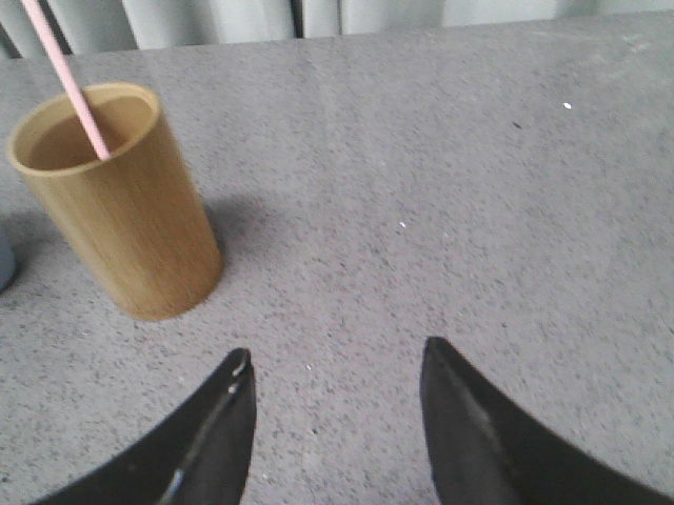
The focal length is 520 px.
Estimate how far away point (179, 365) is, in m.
0.321
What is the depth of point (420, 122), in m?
0.468
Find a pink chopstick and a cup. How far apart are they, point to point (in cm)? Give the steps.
Pink chopstick: pixel (47, 44), depth ≈ 28.4 cm
Cup: pixel (127, 210), depth ≈ 27.5 cm
Difference in the image plane ≈ 10.2 cm
Depth difference = 28.4 − 27.5 = 0.9 cm
Distance = √(difference in the image plane² + depth difference²) = √(10.2² + 0.9²) = 10.2 cm
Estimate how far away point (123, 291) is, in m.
0.321
